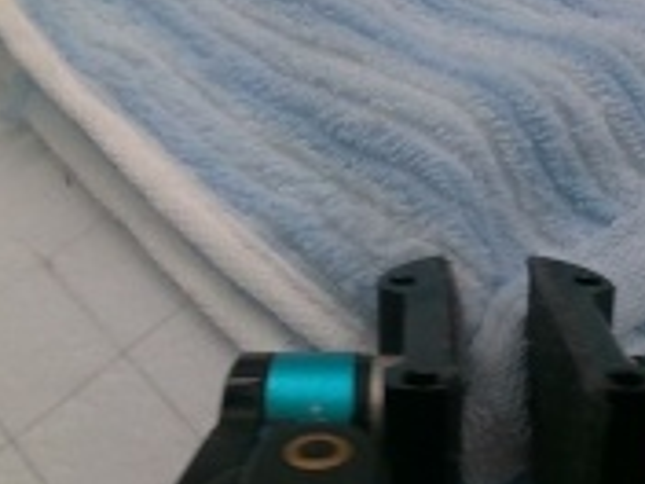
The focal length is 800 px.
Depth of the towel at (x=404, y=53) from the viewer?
~0.15 meters.
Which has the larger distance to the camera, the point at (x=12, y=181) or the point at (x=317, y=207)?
The point at (x=12, y=181).
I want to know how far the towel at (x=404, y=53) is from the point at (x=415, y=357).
~0.09 meters.
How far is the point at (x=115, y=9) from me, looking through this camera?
~0.17 meters.
